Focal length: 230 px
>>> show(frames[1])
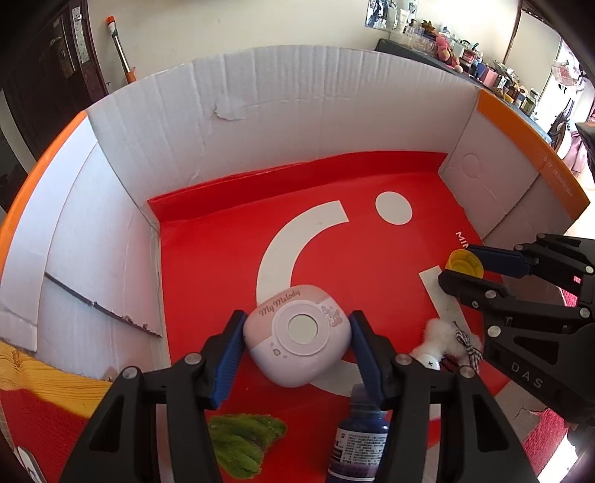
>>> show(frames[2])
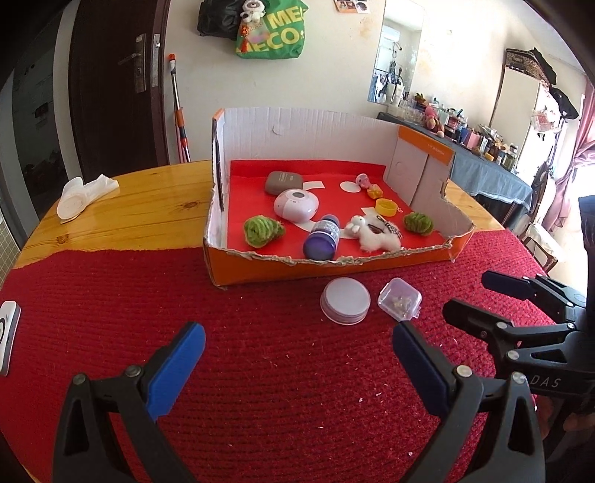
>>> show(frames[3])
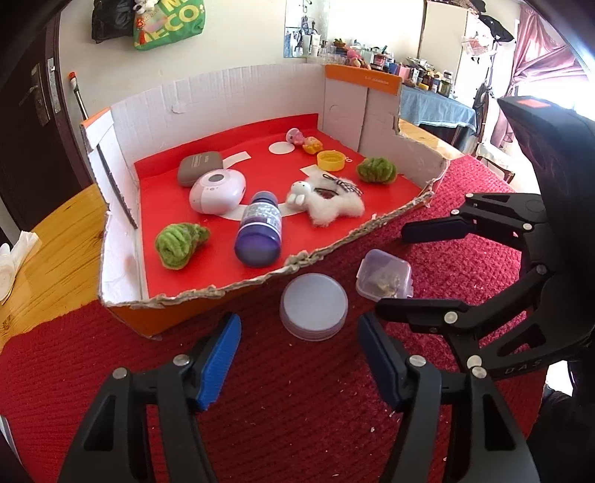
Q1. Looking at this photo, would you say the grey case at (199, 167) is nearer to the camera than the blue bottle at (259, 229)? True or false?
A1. False.

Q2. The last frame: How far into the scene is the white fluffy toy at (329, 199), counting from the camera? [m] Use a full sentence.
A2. Measured from the camera, the white fluffy toy at (329, 199) is 0.166 metres away.

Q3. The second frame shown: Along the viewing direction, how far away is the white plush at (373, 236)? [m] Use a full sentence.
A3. The white plush at (373, 236) is at a depth of 0.213 metres.

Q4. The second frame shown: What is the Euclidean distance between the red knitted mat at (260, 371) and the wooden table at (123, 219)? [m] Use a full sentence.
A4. The 3D distance between the red knitted mat at (260, 371) and the wooden table at (123, 219) comes to 0.258 metres.

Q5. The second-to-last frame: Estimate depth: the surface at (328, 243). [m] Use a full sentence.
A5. Seen from the camera, the surface at (328, 243) lies at a depth of 0.176 metres.

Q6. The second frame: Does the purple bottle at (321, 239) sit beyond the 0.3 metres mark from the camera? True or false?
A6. False.

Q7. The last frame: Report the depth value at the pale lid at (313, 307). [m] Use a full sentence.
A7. The distance between the lens and the pale lid at (313, 307) is 0.119 metres.

